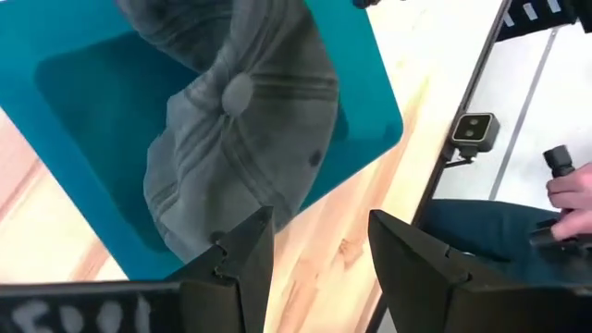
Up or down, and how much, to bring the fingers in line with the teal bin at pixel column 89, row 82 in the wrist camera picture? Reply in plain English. Approximately 4.2 cm up.
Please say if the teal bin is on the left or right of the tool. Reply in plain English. For the teal bin, it's left.
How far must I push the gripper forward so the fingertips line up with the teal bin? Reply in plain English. The teal bin is 11.6 cm ahead.
